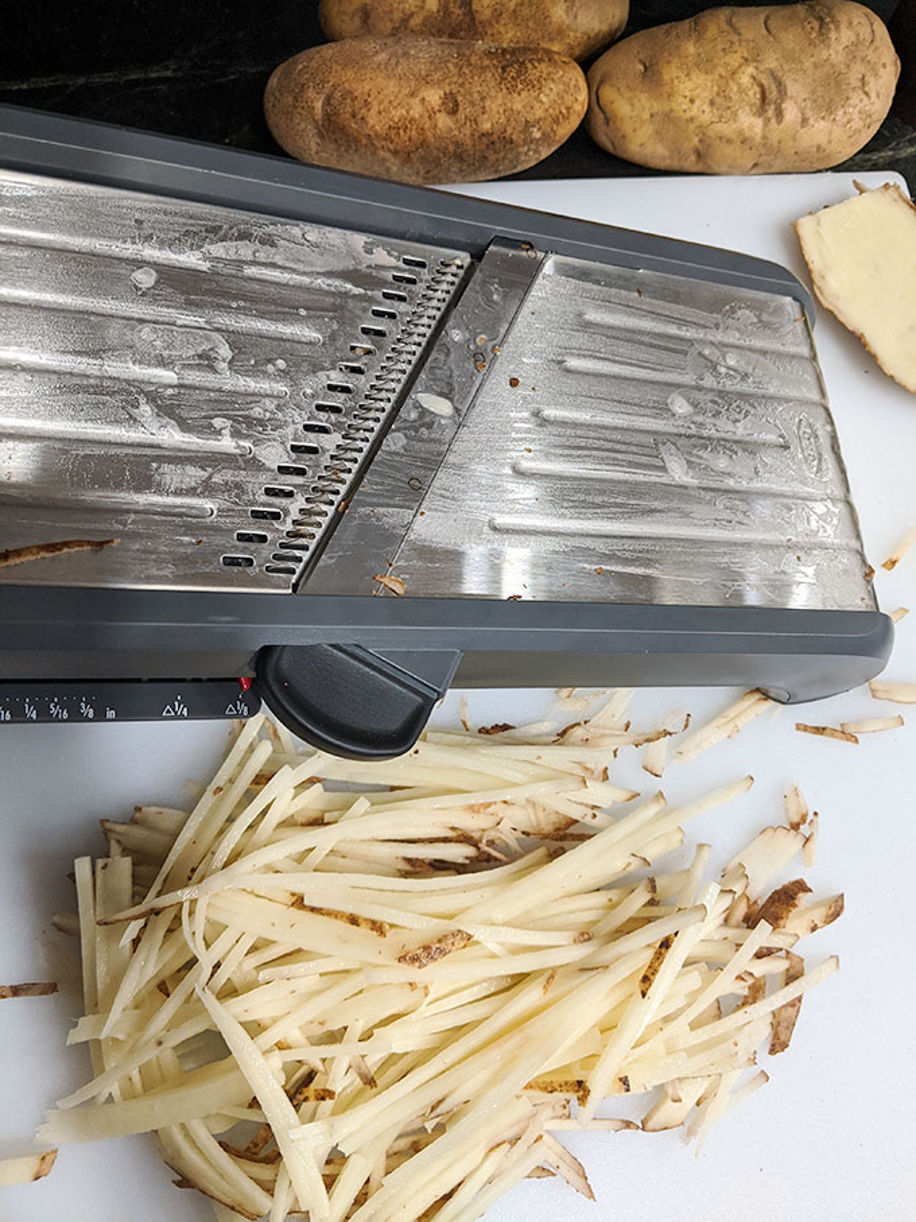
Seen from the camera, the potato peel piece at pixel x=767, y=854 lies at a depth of 56 cm.
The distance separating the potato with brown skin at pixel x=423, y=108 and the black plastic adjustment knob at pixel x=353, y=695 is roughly 23 cm.
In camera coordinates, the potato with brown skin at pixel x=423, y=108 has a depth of 58 cm.
